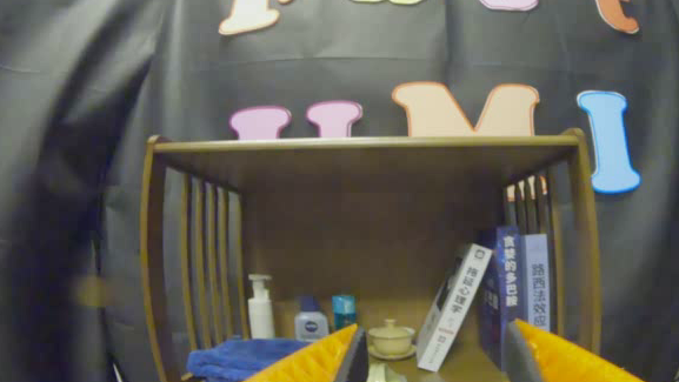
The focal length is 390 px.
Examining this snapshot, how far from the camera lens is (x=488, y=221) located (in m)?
0.728

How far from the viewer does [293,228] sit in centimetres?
77.5

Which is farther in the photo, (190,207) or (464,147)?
(190,207)

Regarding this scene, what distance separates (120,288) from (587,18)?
5.007ft

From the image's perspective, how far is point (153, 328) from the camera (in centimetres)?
41.1

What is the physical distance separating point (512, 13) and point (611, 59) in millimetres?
330

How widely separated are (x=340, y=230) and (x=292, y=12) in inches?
27.01

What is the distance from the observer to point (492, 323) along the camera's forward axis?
54.7 cm

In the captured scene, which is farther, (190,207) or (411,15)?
(411,15)

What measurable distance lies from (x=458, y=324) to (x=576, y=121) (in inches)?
25.39

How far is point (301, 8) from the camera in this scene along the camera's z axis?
37.49 inches

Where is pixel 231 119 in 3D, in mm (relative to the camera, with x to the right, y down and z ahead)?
(-266, -190, 888)

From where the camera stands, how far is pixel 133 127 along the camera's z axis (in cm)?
85.6

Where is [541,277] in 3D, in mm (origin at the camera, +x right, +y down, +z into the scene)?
(277, 145, 475)

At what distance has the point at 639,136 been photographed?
76.9cm

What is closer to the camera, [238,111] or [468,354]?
[468,354]

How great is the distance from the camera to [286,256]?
30.21 inches

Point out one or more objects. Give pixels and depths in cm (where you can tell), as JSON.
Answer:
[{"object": "white pump bottle", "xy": [260, 308], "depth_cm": 67.1}, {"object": "wooden cabinet", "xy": [367, 176]}, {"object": "folded blue cloth", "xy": [238, 359], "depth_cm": 49.0}]
